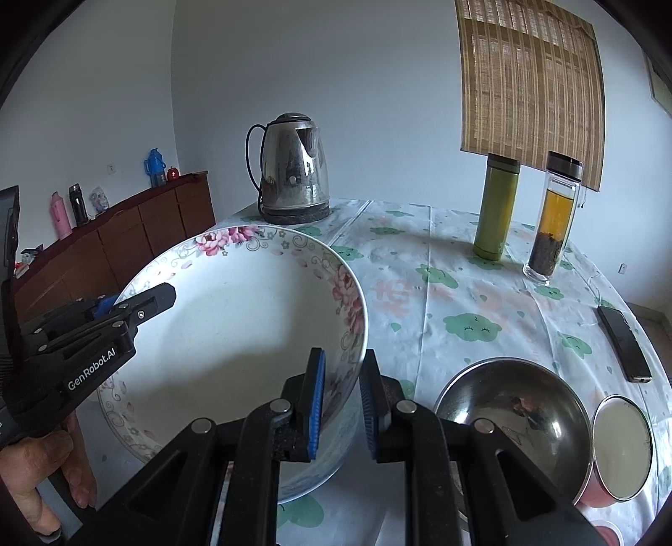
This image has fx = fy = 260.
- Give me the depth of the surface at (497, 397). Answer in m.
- 0.145m
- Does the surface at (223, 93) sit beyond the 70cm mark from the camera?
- yes
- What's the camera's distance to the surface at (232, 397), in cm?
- 12.7cm
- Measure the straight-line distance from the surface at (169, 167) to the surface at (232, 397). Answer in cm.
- 276.7cm
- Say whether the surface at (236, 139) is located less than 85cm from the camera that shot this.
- no
